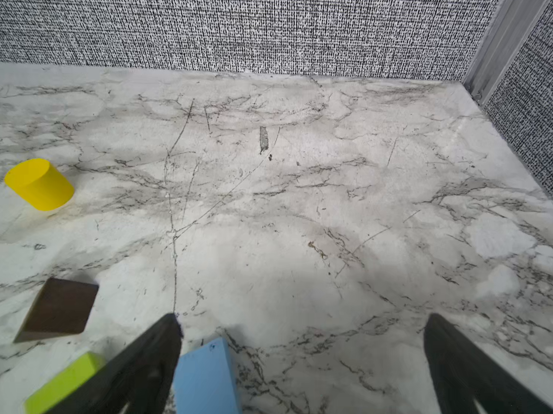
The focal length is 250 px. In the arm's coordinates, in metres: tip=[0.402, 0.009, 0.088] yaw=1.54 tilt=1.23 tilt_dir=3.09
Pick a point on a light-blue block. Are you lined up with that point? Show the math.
Light-blue block: pixel (203, 381)
Spot straight below the gripper: (296, 370)
Gap right in the picture ≈ -0.050 m
Gap up in the picture ≈ -0.007 m
Picture right, in the arm's axes = (cos(yaw), sin(yaw)) = (cos(1.54), sin(1.54)) = (0.031, 1.000)
Picture up, in the arm's axes = (-sin(yaw), cos(yaw)) = (-1.000, 0.031)
Move = gap right × picture right + gap up × picture up = -0.050 × (0.031, 1.000) + (-0.007) × (-1.000, 0.031) = (0.005, -0.050) m
New position = tip + move = (0.402, 0.009) + (0.005, -0.050) = (0.407, -0.041) m
Distance to move = √(0.005² + (-0.050)²) = 0.050 m
Lined up (within 0.02 m)? 0.050 ≥ 0.02, so no
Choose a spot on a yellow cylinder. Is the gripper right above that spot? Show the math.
Yellow cylinder: pixel (35, 179)
Spot straight below the gripper: (296, 370)
Gap right in the picture ≈ -0.207 m
Gap up in the picture ≈ 0.113 m
Picture right, in the arm's axes = (cos(yaw), sin(yaw)) = (cos(1.54), sin(1.54)) = (0.031, 1.000)
Picture up, in the arm's axes = (-sin(yaw), cos(yaw)) = (-1.000, 0.031)
Move = gap right × picture right + gap up × picture up = -0.207 × (0.031, 1.000) + 0.113 × (-1.000, 0.031) = (-0.119, -0.203) m
New position = tip + move = (0.402, 0.009) + (-0.119, -0.203) = (0.283, -0.194) m
Distance to move = √((-0.119)² + (-0.203)²) = 0.235 m
Lined up (within 0.02 m)? 0.235 ≥ 0.02, so no
